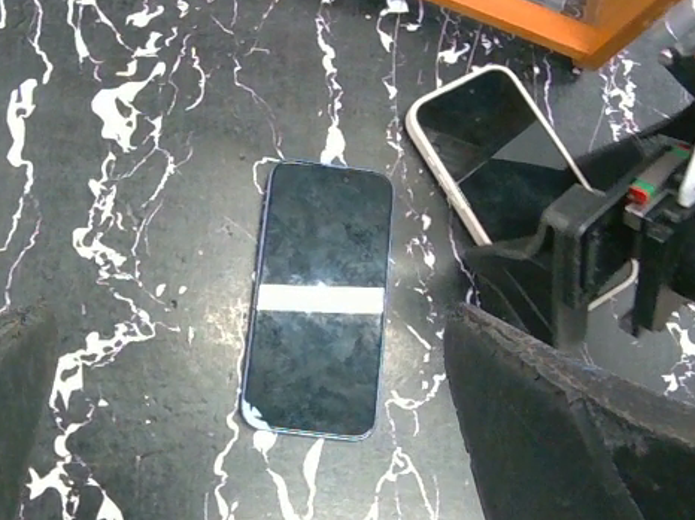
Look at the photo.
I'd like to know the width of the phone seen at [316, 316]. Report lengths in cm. 7.2
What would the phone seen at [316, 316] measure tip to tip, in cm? 14.4
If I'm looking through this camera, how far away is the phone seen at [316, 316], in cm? 34.6
